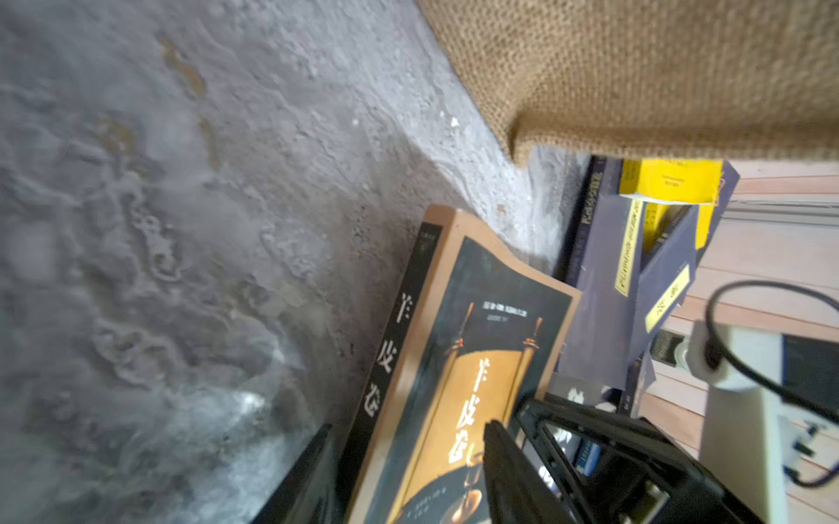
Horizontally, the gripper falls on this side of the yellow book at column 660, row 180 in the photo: left
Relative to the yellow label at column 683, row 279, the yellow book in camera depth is closer.
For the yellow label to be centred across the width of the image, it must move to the left.
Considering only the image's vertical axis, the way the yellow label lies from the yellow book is down.
